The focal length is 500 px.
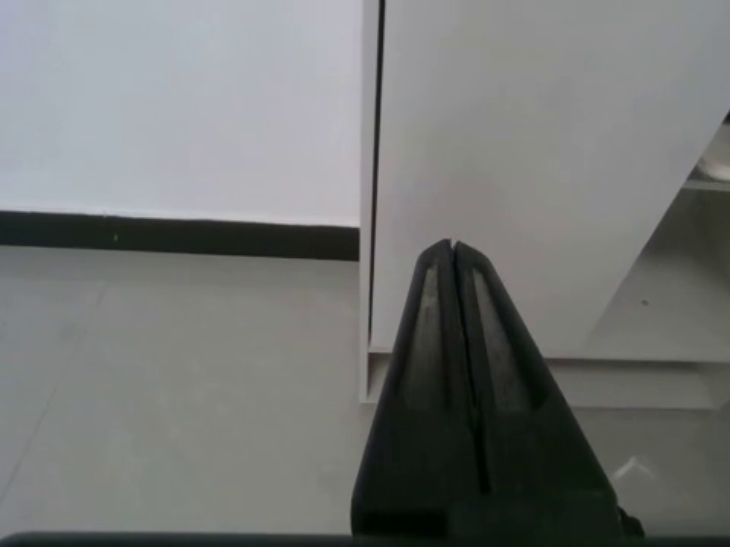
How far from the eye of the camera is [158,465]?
52.7 cm

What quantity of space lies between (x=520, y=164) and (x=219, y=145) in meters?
0.385

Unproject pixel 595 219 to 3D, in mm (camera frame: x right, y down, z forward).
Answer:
(165, -39, 341)

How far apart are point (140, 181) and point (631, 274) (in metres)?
0.588

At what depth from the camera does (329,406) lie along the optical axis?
0.568 m

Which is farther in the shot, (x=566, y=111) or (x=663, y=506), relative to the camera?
(x=663, y=506)

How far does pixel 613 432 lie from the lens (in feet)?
1.836

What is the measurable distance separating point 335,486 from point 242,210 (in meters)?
0.350

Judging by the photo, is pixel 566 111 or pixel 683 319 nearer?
pixel 566 111

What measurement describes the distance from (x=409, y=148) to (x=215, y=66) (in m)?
0.306

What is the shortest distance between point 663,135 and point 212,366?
0.514 m

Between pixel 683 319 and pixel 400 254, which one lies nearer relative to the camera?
pixel 400 254

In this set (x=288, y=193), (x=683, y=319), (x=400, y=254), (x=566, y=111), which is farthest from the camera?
(x=288, y=193)

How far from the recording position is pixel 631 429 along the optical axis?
22.14 inches

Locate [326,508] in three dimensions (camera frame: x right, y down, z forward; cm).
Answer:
(-3.9, 23.9, 50.2)

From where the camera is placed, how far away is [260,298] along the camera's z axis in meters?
0.650

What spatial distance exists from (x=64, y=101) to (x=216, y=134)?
0.157 meters

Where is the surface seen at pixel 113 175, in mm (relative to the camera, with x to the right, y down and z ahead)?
(-299, -117, 615)

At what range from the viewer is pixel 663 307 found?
505 millimetres

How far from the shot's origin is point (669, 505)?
1.673 feet

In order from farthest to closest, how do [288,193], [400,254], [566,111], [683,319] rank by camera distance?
[288,193]
[683,319]
[400,254]
[566,111]

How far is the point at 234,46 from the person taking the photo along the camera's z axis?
0.500 m

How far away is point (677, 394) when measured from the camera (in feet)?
1.894
